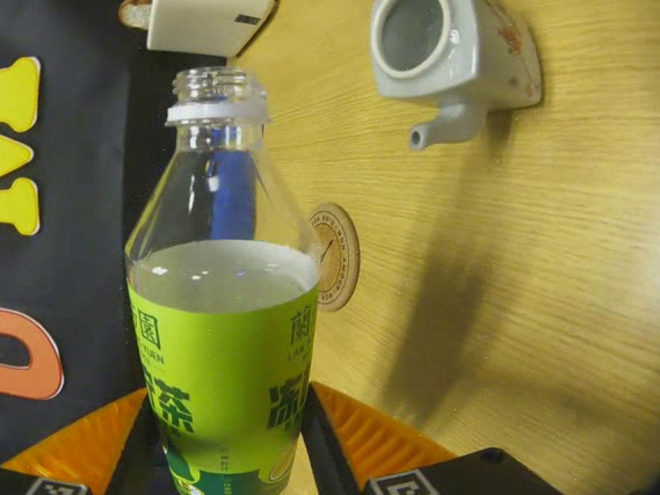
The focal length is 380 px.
- how far away is the spot at pixel [382, 231] from the camera in this shot
Tell me briefly.
- Around 0.253 metres.
- which is nearer, the spot at pixel [103, 310] or the spot at pixel [341, 339]
Tell me briefly.
- The spot at pixel [341, 339], by the look of it.
- Please tell me the depth of the spot at pixel [375, 423] as seen from the camera. Answer in a sentence.
- It's 0.112 metres away.
- Tell me the distance from the camera to the spot at pixel [22, 341]. Tell me briefly.
- Approximately 0.504 metres.
- Tell me how far into the scene the spot at pixel [156, 140] sits, measured from the camera. Answer in a sentence.
- The spot at pixel [156, 140] sits about 0.539 metres away.
- Tell me the distance from the camera to the spot at pixel [101, 191]. Tell me briefly.
- Roughly 0.509 metres.
- Using depth, how far is the spot at pixel [103, 310] from the spot at pixel [341, 339]? Tell me briefly.
- roughly 0.489 metres
- The spot at pixel [156, 140] to the spot at pixel [375, 423], how far? Tell me briefly.
- approx 0.586 metres
